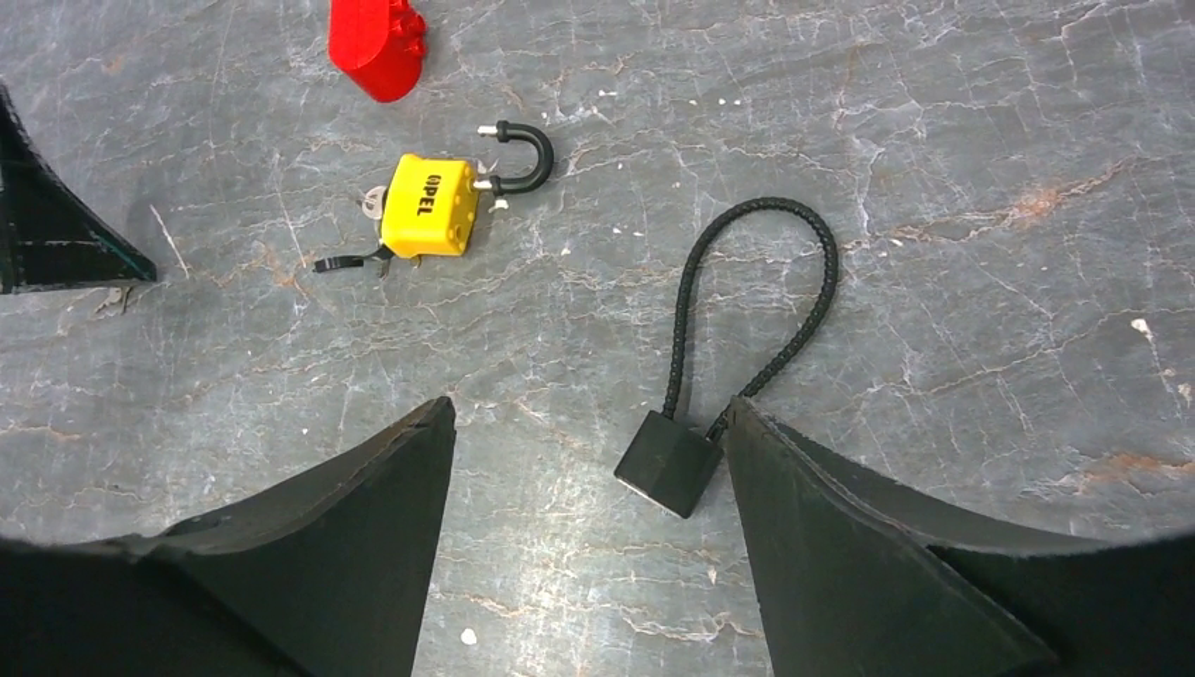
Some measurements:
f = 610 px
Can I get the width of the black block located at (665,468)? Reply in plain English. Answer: Edge to edge, the black block located at (665,468) spans 0.033 meters.
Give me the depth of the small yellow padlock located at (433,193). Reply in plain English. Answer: The distance between the lens and the small yellow padlock located at (433,193) is 0.289 meters.
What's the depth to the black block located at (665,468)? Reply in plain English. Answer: Seen from the camera, the black block located at (665,468) lies at a depth of 0.235 meters.
